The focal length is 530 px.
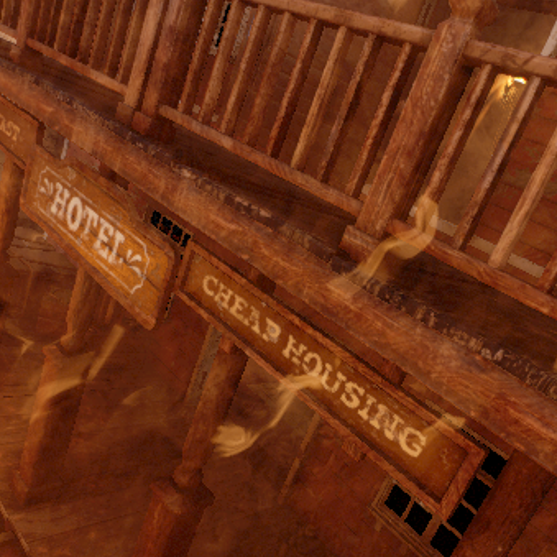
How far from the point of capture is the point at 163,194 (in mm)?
3125

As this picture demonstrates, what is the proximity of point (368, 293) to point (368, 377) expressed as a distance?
1.11 feet

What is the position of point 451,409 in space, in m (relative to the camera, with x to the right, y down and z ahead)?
(1.80, 1.37, 5.13)

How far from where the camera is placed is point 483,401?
5.52 ft

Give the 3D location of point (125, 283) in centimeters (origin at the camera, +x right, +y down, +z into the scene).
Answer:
(-90, 6, 337)

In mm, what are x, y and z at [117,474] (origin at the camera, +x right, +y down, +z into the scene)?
(-1858, 2325, 6215)

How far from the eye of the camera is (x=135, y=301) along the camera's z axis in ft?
10.8

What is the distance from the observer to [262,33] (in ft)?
9.74

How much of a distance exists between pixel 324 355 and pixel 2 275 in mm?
5291

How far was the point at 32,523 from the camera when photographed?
519 centimetres

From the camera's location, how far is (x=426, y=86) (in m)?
2.13

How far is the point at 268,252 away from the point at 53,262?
26.6 ft

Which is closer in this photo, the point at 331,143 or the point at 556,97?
the point at 331,143

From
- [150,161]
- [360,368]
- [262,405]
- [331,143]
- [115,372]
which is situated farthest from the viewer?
[262,405]

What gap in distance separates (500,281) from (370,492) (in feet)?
15.2

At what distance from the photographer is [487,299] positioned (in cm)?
274

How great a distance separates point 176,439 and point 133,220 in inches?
186

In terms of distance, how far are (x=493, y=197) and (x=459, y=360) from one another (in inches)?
149

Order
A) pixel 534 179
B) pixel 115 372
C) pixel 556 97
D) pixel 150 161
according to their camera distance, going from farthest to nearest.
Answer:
pixel 115 372, pixel 556 97, pixel 150 161, pixel 534 179

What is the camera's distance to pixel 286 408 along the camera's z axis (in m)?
9.15

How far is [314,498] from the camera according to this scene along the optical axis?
6313 mm

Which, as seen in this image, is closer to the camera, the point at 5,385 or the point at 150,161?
the point at 150,161

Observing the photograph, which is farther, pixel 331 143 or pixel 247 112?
pixel 247 112
